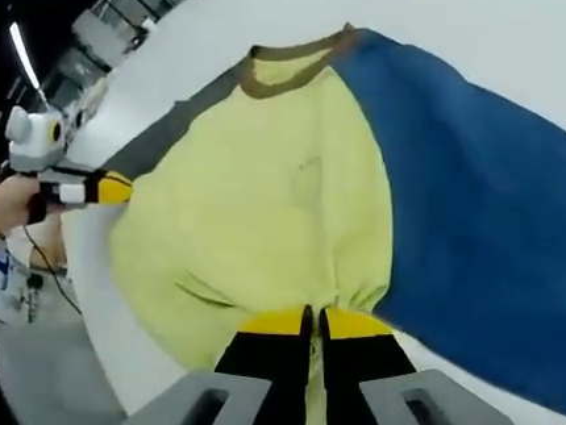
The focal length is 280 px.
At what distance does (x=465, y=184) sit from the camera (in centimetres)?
11.4

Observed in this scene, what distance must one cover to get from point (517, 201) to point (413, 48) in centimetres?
12.6

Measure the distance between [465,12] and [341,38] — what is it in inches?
4.48

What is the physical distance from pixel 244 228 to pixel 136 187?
190 millimetres

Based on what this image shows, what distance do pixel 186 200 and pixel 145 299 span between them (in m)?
0.096

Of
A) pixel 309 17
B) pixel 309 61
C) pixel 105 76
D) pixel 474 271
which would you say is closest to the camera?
pixel 474 271

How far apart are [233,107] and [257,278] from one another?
177mm

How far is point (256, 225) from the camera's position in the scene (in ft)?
0.587

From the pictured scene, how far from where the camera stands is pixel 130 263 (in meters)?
0.245

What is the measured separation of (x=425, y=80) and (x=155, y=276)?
9.81 inches

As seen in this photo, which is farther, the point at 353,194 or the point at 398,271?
the point at 353,194

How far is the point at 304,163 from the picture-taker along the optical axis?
0.577 feet

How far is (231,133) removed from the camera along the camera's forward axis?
0.793 feet

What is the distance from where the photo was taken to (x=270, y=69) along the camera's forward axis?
24.8 centimetres

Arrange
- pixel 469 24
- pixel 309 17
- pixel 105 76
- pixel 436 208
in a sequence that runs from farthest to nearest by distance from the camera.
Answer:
pixel 105 76 > pixel 309 17 > pixel 469 24 > pixel 436 208

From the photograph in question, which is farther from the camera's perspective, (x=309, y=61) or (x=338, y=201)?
(x=309, y=61)

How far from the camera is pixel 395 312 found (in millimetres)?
116

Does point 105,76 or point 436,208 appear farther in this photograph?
point 105,76

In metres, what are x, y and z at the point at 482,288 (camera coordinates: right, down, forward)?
(0.083, 0.036, 0.094)

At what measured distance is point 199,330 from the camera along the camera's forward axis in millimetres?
172

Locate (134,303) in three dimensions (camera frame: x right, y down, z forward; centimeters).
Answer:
(-13.9, 8.7, 22.5)

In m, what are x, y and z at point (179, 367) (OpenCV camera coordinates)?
(-0.081, 0.119, 0.179)

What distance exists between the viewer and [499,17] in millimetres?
127
